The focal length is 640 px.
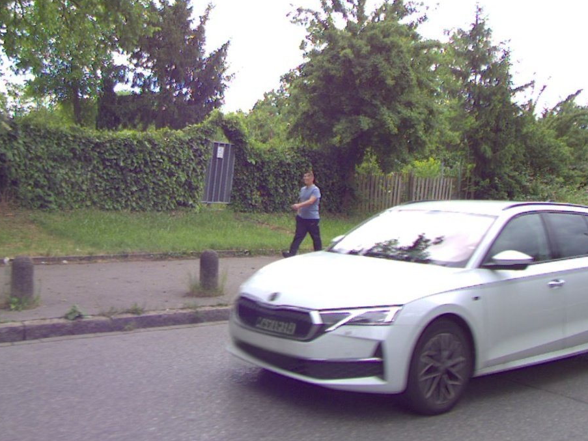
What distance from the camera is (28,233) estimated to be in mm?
11885

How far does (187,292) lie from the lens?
8.10 metres

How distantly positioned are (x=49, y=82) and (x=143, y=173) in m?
20.4

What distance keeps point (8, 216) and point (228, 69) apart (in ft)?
76.3

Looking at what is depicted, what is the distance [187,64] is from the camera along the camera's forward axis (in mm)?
33962

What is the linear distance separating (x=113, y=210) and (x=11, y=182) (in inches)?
103

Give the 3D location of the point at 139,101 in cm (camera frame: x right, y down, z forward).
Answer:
(-816, -603, 3284)

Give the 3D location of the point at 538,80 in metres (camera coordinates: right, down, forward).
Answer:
(12.74, -7.21, 36.57)

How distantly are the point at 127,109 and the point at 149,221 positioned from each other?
2142cm

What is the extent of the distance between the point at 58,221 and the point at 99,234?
131 centimetres

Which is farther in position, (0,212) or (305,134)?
(305,134)

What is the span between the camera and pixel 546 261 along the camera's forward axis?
5777mm

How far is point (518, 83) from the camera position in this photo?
30.8 metres

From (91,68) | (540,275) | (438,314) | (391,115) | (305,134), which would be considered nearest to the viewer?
(438,314)

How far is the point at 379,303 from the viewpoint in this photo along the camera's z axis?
5.17 metres

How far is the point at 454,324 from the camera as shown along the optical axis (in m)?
4.95

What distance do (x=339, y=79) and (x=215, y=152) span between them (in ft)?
18.2

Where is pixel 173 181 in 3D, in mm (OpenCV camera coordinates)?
(-3221, -999, 16814)

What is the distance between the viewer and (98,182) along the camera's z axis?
610 inches

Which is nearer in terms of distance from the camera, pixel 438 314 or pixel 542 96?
pixel 438 314

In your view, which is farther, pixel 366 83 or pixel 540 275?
pixel 366 83

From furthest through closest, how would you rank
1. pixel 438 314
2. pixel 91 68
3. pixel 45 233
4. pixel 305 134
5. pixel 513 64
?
pixel 91 68
pixel 513 64
pixel 305 134
pixel 45 233
pixel 438 314

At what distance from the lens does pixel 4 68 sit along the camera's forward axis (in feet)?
62.6
